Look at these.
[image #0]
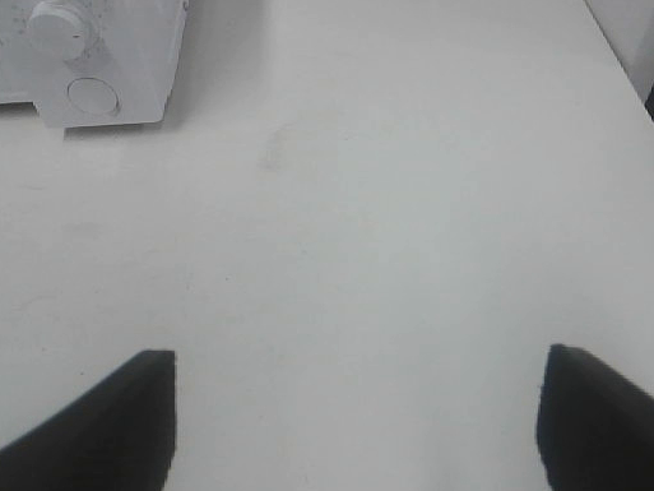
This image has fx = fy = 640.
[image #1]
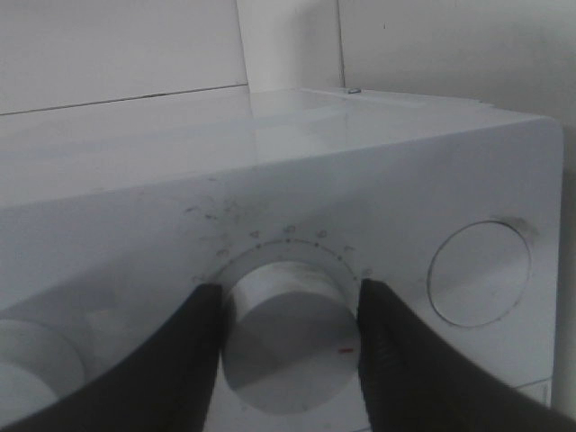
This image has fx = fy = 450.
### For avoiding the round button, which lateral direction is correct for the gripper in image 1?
left

